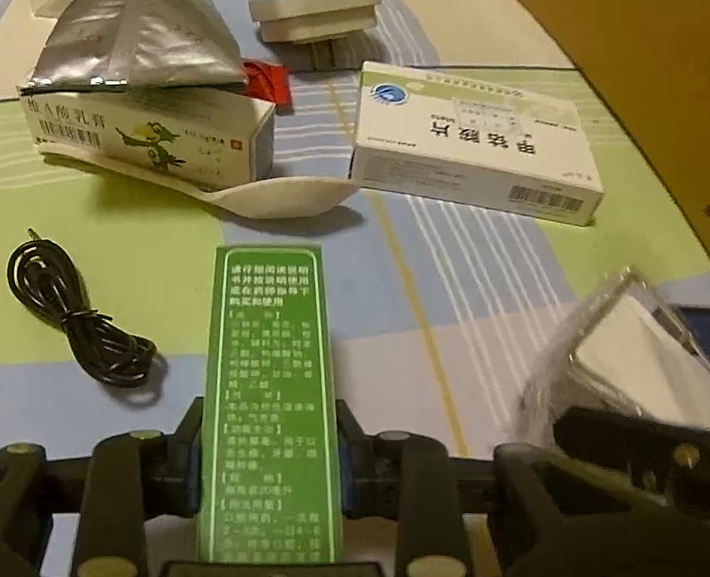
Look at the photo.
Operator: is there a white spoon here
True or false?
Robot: true
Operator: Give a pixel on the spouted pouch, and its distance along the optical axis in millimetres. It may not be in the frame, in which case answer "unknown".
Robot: unknown
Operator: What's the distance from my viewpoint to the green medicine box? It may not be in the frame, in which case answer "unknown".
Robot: 129 mm
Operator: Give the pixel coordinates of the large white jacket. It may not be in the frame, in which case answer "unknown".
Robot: unknown
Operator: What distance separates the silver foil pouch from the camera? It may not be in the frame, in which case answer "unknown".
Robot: 190 mm
